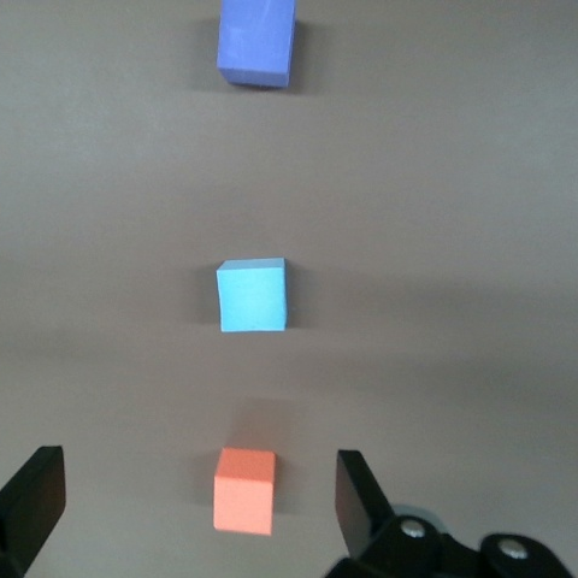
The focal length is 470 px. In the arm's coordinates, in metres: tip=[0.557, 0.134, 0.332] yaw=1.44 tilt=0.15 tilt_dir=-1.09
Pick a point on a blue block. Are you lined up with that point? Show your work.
Blue block: pixel (253, 295)
Spot straight below the gripper: (257, 296)
Gap right in the image ≈ -0.003 m
Gap up in the image ≈ 0.001 m
Image right, in the arm's axes = (cos(yaw), sin(yaw)) = (cos(1.44), sin(1.44)) = (0.130, 0.991)
Image up, in the arm's axes = (-sin(yaw), cos(yaw)) = (-0.991, 0.130)
Move = gap right × image right + gap up × image up = -0.003 × (0.130, 0.991) + 0.001 × (-0.991, 0.130) = (-0.001, -0.003) m
Target = tip + move = (0.557, 0.134) + (-0.001, -0.003) = (0.556, 0.131) m
Distance to move = √((-0.001)² + (-0.003)²) = 0.003 m
Lined up (within 0.02 m)? 0.003 < 0.02, so yes
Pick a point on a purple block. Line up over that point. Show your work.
Purple block: pixel (257, 41)
Spot straight below the gripper: (257, 296)
Gap right in the image ≈ 0.000 m
Gap up in the image ≈ 0.217 m
Image right, in the arm's axes = (cos(yaw), sin(yaw)) = (cos(1.44), sin(1.44)) = (0.130, 0.991)
Image up, in the arm's axes = (-sin(yaw), cos(yaw)) = (-0.991, 0.130)
Move = gap right × image right + gap up × image up = 0.000 × (0.130, 0.991) + 0.217 × (-0.991, 0.130) = (-0.215, 0.028) m
Target = tip + move = (0.557, 0.134) + (-0.215, 0.028) = (0.342, 0.162) m
Distance to move = √((-0.215)² + 0.028²) = 0.217 m
Lined up before moving (within 0.02 m)? 0.217 ≥ 0.02, so no
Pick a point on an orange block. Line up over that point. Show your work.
Orange block: pixel (245, 491)
Spot straight below the gripper: (257, 296)
Gap right in the image ≈ -0.012 m
Gap up in the image ≈ -0.212 m
Image right, in the arm's axes = (cos(yaw), sin(yaw)) = (cos(1.44), sin(1.44)) = (0.130, 0.991)
Image up, in the arm's axes = (-sin(yaw), cos(yaw)) = (-0.991, 0.130)
Move = gap right × image right + gap up × image up = -0.012 × (0.130, 0.991) + (-0.212) × (-0.991, 0.130) = (0.209, -0.039) m
Target = tip + move = (0.557, 0.134) + (0.209, -0.039) = (0.766, 0.095) m
Distance to move = √(0.209² + (-0.039)²) = 0.213 m
Lined up before moving (within 0.02 m)? 0.213 ≥ 0.02, so no
